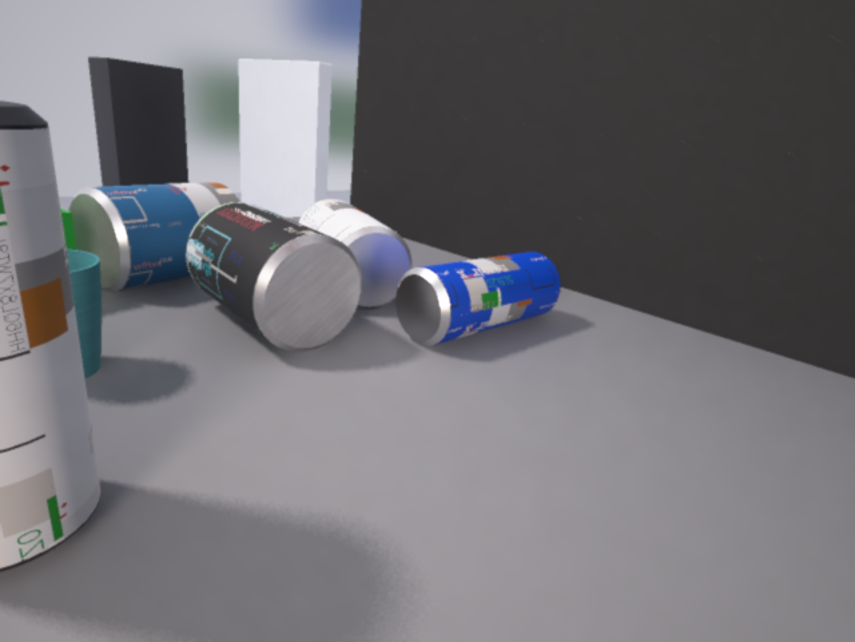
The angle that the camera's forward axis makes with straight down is 69°.
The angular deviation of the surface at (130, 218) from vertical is 35°.
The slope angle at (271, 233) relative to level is 24°.
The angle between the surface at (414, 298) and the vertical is 0°.
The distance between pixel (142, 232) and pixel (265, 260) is 13cm.
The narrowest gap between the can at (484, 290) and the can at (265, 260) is 3cm.
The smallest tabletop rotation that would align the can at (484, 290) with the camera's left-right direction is 43°.
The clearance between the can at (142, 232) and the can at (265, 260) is 3cm.
